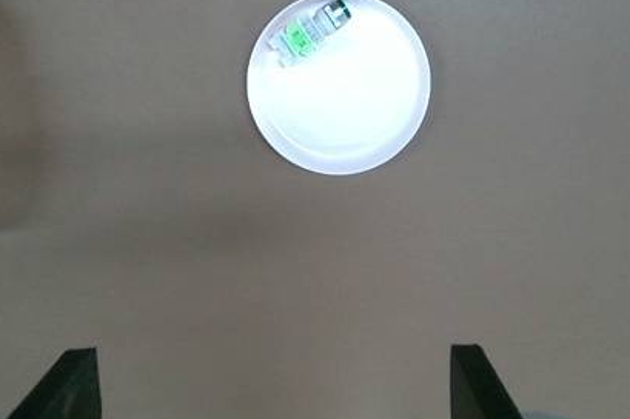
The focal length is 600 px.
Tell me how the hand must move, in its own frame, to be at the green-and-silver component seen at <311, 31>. right 1.2 cm, up 11.7 cm and forward 43.4 cm
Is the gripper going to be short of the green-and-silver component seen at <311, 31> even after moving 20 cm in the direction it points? yes
